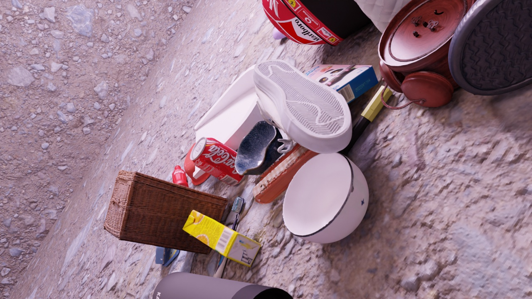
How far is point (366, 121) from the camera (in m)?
0.525
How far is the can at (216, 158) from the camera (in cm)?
74.3
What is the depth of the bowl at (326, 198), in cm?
46.9
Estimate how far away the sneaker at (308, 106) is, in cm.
54.2
